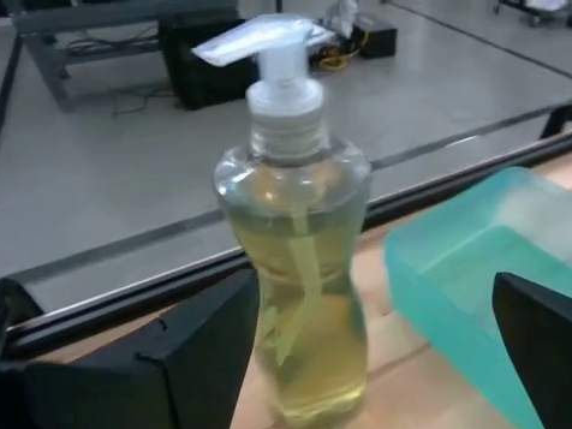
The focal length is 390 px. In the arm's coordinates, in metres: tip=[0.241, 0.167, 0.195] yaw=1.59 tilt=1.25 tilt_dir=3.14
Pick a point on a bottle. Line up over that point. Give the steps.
Bottle: at (291, 179)
Spot straight below the gripper: below the image
Offset right in the image ≈ -0.029 m
Offset up in the image ≈ 0.042 m
Image right, in the arm's axes = (cos(yaw), sin(yaw)) = (cos(1.59), sin(1.59)) = (-0.019, 1.000)
Image up, in the arm's axes = (-sin(yaw), cos(yaw)) = (-1.000, -0.019)
Move = offset right * image right + offset up * image up = -0.029 * (-0.019, 1.000) + 0.042 * (-1.000, -0.019) = (-0.041, -0.030) m
Target = tip + move = (0.241, 0.167) + (-0.041, -0.030) = (0.200, 0.137) m
Distance to move = sqrt((-0.041)^2 + (-0.030)^2) = 0.051 m
Lined up before the move (within 0.02 m)? 0.051 >= 0.02, so no
